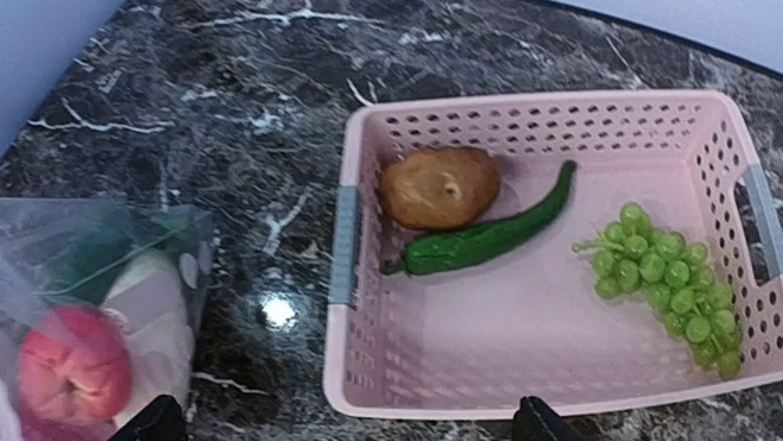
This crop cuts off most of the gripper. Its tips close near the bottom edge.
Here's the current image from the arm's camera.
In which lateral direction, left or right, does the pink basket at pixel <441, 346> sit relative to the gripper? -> Right
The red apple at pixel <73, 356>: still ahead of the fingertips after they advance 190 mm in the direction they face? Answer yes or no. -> No
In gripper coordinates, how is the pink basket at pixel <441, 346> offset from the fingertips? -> Right 66 mm, down 157 mm and forward 180 mm
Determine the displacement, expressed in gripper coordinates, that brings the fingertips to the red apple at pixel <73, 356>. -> Left 142 mm, down 83 mm and forward 87 mm
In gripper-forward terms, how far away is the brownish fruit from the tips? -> Around 230 mm
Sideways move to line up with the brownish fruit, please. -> Right 60 mm
